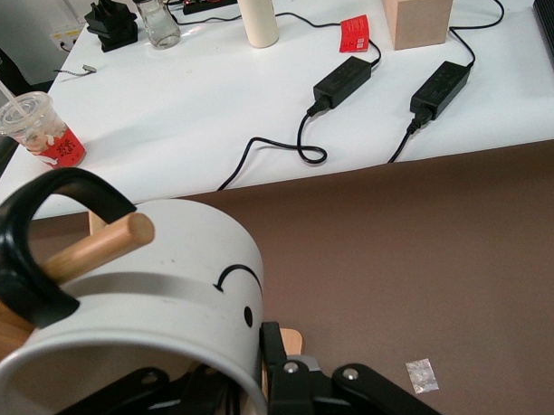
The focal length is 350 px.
* **far object the black handle at <9, 248> vs the spot at <367, 180>:** The spot at <367, 180>.
* **the rack peg at <96, 248> / the black handle at <9, 248> distance:** 2.6 cm.
* **depth to the rack peg at <96, 248>:** 10.0 cm.
* **the spot at <259, 341> → the spot at <322, 346> length:** 26.6 cm.
* **measured distance the spot at <172, 351> to the spot at <286, 205>:** 39.6 cm.
* **measured depth of the spot at <286, 205>:** 50.2 cm.
* **estimated 3D distance, the spot at <367, 180> to the spot at <132, 177>:** 38.6 cm.
* **the spot at <322, 346> depth from viewpoint:** 38.4 cm.
